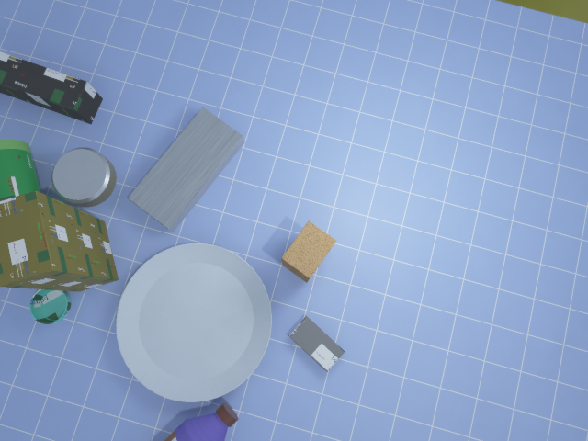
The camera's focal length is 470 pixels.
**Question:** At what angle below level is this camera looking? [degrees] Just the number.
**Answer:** 80

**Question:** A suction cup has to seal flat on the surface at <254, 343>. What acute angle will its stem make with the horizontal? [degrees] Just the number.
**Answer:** 62

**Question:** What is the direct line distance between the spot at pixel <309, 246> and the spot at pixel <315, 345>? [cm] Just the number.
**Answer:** 15.8

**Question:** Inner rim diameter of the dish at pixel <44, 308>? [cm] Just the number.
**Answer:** 5.0

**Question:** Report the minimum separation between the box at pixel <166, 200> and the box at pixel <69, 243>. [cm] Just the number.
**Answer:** 5.1

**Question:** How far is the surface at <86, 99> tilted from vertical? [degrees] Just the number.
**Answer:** 0

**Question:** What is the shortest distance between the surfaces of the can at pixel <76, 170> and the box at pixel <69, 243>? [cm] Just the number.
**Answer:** 2.6

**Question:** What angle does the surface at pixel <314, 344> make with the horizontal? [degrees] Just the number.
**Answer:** 0

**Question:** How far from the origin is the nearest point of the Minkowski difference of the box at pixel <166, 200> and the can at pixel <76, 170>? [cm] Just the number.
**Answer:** 3.5

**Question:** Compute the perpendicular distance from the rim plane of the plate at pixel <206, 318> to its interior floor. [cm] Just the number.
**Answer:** 1.5

